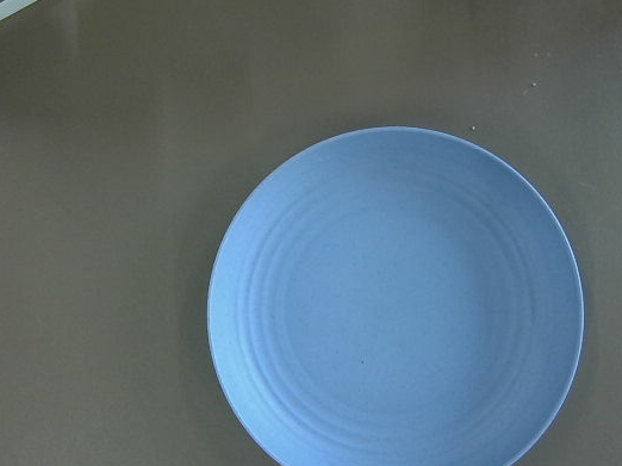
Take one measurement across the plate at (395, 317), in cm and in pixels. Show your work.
Real size ≈ 23.0 cm
Edges: (207, 315), (584, 315)
Apparent size = 584 - 207 = 377 px
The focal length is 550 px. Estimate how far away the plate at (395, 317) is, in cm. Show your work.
Distance = focal length · real size / apparent size = 550 · 23.0 / 377 = 33.6 cm
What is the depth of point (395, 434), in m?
0.35
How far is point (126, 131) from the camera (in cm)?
36.6
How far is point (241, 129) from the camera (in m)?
0.37
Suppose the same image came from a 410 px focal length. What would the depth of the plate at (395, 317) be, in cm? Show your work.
Distance = focal length · real size / apparent size = 410 · 23.0 / 377 = 25.0 cm
